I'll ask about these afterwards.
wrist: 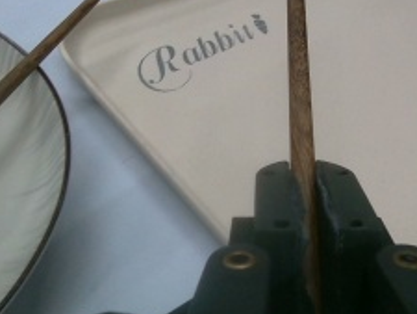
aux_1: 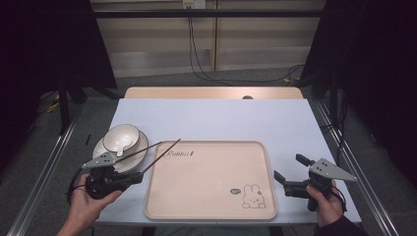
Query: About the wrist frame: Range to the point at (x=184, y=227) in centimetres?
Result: Roughly 18.1 centimeters
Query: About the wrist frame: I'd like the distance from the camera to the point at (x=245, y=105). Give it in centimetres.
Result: Roughly 22.5 centimeters
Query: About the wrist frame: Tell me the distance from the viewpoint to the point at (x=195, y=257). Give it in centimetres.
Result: Roughly 17.3 centimeters
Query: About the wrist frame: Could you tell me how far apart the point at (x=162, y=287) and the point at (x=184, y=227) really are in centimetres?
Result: Roughly 2.8 centimeters
